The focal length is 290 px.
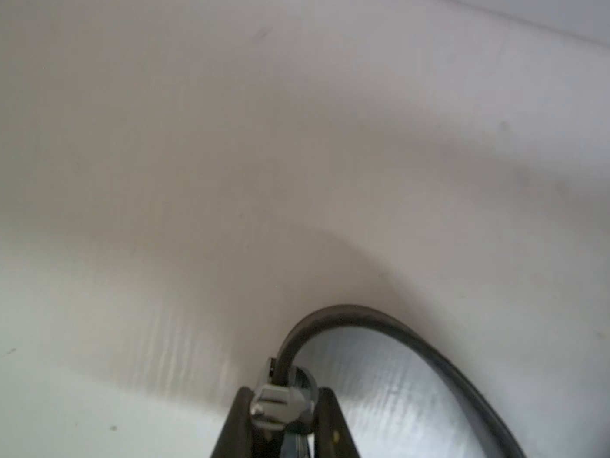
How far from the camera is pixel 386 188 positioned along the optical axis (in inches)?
4.51

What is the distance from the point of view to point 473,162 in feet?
0.376

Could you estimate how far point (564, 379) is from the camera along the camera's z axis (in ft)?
0.381

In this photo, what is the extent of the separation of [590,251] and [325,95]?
4.44 inches

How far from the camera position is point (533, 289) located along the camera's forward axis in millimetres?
115

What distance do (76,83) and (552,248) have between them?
0.638ft

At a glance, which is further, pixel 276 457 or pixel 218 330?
pixel 218 330

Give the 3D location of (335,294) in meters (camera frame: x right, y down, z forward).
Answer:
(0.012, 0.025, 0.115)

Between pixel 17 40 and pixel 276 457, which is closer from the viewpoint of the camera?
pixel 276 457

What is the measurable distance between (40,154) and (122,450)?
12.1cm

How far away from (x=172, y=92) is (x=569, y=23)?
150mm

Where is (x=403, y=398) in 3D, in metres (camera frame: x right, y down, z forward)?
(0.039, 0.063, 0.117)

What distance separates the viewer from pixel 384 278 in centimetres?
11.5

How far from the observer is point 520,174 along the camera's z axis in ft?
0.377

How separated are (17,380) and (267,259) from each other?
0.119 m

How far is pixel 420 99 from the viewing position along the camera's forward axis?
0.114m

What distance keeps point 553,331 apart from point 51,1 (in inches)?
9.09

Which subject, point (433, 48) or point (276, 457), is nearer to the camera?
point (276, 457)

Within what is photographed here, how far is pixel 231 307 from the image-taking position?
0.115m

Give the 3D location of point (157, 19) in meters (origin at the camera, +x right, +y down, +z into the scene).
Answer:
(-0.059, -0.077, 0.113)

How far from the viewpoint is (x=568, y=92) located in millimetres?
115
